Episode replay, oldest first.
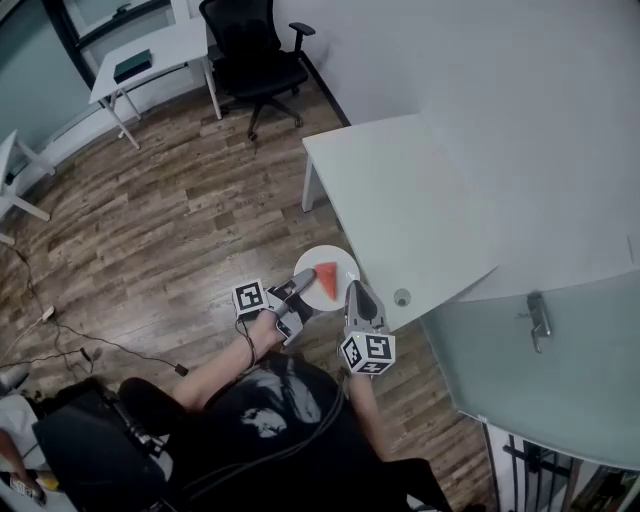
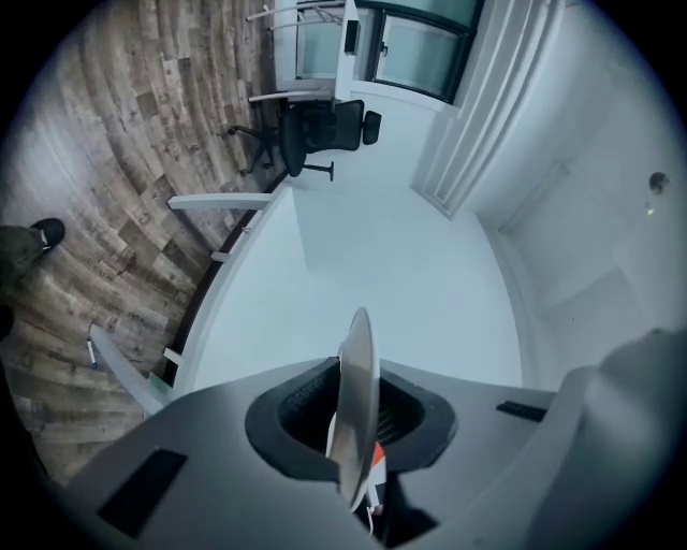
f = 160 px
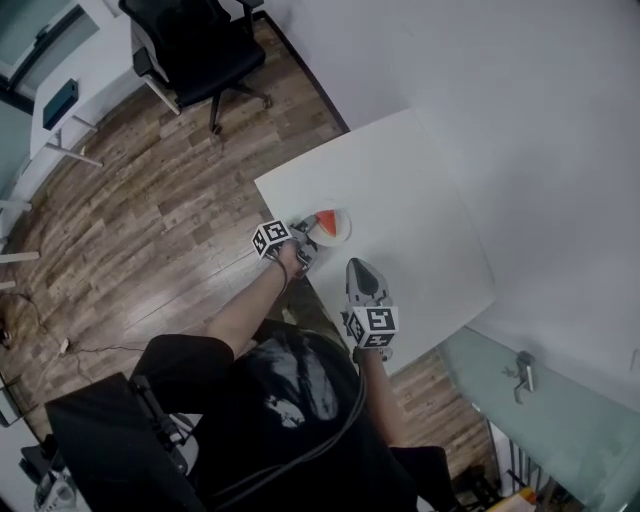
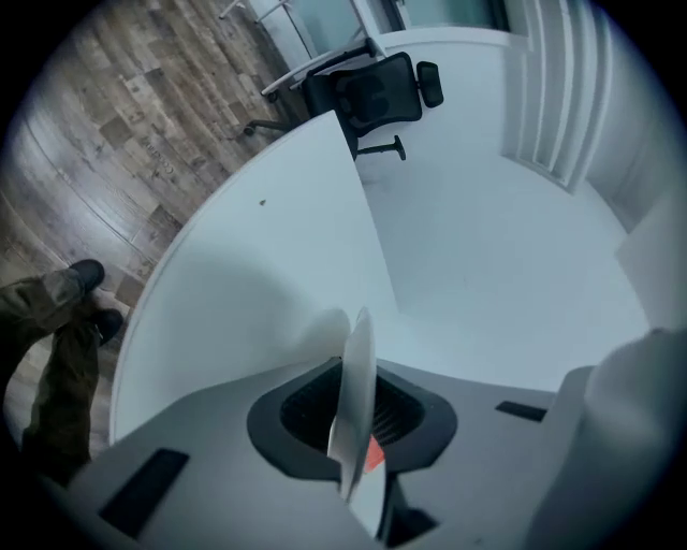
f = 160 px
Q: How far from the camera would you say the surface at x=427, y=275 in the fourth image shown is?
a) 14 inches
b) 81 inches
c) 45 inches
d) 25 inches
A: d)
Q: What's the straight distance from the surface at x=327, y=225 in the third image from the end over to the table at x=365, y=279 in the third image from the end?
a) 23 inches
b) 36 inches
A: a)
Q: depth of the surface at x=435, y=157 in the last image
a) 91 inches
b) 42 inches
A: b)
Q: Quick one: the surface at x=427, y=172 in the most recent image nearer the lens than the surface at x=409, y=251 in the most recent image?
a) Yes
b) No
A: b)
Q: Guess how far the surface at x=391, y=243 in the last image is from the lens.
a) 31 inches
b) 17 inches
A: a)
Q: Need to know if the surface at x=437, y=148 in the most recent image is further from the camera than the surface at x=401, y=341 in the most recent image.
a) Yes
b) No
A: a)
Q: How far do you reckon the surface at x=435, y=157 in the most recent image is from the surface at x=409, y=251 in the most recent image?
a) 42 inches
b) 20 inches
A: a)
